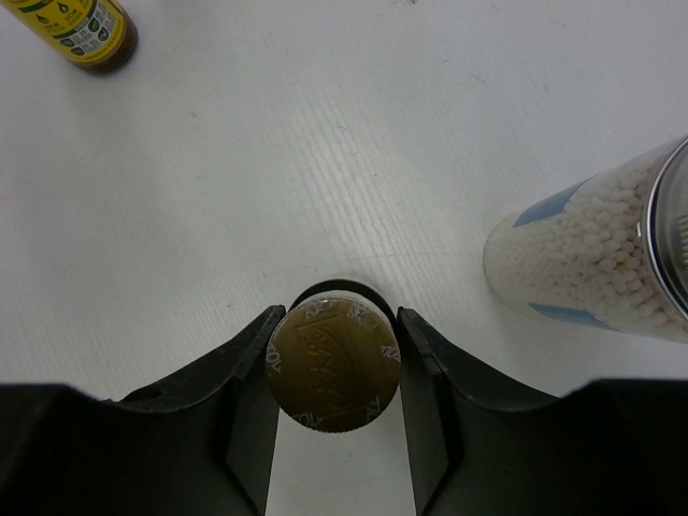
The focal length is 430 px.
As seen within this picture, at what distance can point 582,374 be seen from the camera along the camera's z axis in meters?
0.23

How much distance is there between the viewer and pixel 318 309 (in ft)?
0.30

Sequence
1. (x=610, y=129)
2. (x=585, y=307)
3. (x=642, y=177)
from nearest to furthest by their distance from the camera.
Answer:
1. (x=642, y=177)
2. (x=585, y=307)
3. (x=610, y=129)

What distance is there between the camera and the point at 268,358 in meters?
0.09

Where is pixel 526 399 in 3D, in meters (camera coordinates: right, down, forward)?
(0.014, 0.011, 0.033)

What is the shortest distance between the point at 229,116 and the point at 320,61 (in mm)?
62

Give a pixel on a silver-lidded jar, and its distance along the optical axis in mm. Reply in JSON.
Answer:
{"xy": [602, 258], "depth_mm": 121}

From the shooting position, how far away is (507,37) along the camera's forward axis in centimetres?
24.3

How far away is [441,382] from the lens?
0.08m

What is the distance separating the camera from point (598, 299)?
13.2cm

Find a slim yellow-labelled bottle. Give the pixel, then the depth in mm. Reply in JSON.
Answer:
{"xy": [333, 363], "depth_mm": 89}

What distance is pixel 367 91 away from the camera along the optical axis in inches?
9.59

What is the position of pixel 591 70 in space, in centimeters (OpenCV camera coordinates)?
(14.4, -10.7, 24.0)

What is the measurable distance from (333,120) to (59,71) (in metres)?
0.17

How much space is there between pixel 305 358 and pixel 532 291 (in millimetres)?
125

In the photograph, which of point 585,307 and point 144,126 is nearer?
point 585,307

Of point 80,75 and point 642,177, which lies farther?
point 80,75

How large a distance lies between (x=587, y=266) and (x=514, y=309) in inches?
4.01

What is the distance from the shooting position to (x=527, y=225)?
7.07 inches
